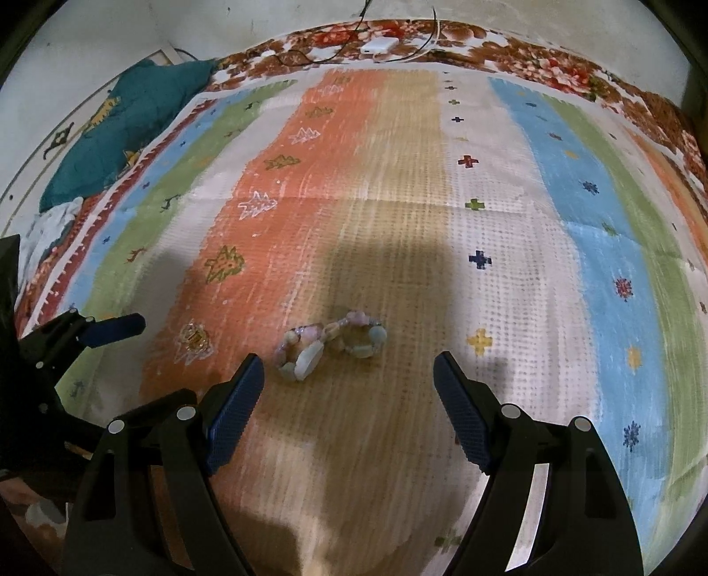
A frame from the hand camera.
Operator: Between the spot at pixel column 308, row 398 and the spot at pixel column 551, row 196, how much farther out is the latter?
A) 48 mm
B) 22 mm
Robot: A
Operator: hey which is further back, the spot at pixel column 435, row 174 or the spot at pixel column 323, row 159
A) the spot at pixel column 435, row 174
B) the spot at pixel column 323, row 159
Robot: B
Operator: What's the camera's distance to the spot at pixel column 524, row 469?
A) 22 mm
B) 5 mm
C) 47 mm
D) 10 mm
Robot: C
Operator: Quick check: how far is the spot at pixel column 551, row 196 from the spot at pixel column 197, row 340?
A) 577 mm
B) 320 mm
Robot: B
